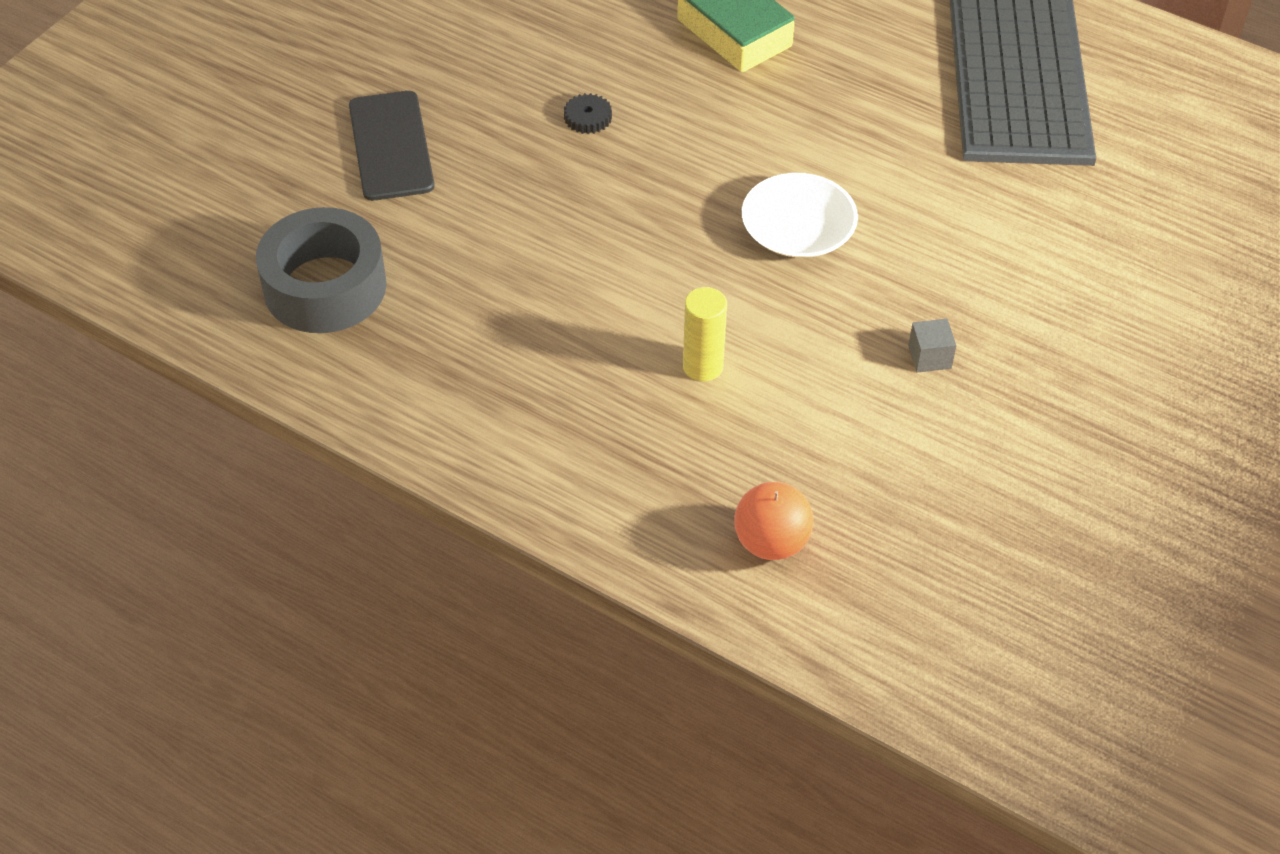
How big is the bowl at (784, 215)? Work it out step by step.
Real size ≈ 10.9 cm
Endpoints: (742, 215), (856, 215)
Size in pixels = 856 − 742 = 114 px
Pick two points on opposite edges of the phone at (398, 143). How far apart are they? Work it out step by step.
Real size ≈ 6.9 cm
Endpoints: (356, 151), (425, 139)
Size in pixels = √((425 − 356)² + (151 − 139)²) = 70 px
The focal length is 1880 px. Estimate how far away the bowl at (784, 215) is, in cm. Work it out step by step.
Distance from the camera = focal length × real size ÷ size in pixels = 1880 × 10.9 ÷ 114 = 179.8 cm
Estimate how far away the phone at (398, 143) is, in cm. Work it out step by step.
Distance from the camera = focal length × real size ÷ size in pixels = 1880 × 6.9 ÷ 70 = 185.3 cm
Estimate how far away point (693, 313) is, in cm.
162.5
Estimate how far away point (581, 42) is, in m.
1.975
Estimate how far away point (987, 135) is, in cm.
186.6
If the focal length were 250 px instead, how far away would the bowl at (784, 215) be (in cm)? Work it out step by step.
Distance from the camera = focal length × real size ÷ size in pixels = 250 × 10.9 ÷ 114 = 23.9 cm
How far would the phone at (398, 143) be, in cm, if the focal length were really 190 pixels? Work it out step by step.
Distance from the camera = focal length × real size ÷ size in pixels = 190 × 6.9 ÷ 70 = 18.7 cm
